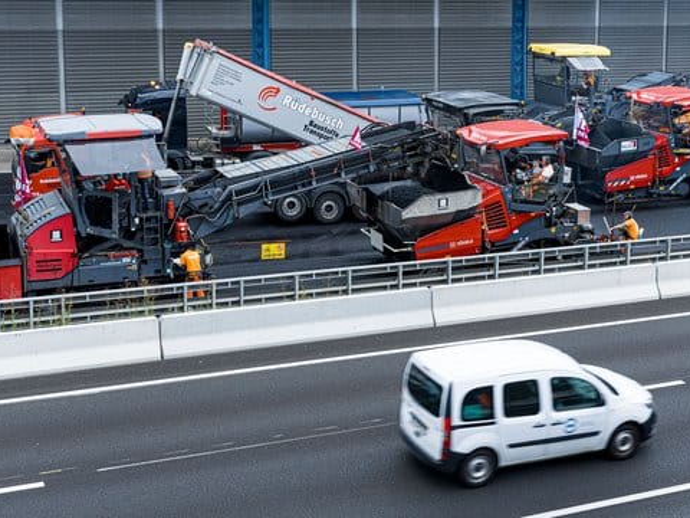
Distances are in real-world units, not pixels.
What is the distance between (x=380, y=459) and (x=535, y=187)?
10258 mm

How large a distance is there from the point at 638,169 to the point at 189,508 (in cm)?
1888

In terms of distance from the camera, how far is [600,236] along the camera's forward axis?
2494cm

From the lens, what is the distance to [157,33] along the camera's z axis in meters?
37.5

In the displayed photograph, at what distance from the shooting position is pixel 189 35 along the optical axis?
37939 millimetres

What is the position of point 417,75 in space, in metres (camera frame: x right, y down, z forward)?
(2.41, -6.08, 40.91)

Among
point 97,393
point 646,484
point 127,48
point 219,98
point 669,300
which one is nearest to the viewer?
point 646,484

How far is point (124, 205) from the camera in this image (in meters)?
21.4

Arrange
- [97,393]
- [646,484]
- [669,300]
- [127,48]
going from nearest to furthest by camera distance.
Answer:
[646,484], [97,393], [669,300], [127,48]

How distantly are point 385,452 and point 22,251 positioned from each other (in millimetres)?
8632

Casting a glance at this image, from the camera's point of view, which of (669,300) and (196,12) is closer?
(669,300)

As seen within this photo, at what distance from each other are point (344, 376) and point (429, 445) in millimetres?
4089

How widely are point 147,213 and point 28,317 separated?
10.1 feet

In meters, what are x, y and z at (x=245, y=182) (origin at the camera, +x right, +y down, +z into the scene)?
(-2.01, -1.55, 24.93)

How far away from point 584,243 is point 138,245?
8.76m

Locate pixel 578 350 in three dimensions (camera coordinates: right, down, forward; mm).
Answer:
(3667, 1433, 19345)

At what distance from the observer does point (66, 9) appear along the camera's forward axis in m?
36.4

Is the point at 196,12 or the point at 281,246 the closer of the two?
the point at 281,246

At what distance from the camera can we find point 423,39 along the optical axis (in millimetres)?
40845

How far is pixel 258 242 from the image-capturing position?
88.6ft

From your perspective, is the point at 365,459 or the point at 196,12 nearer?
the point at 365,459

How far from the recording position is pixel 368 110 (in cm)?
3249

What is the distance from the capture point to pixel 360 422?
16.4 m
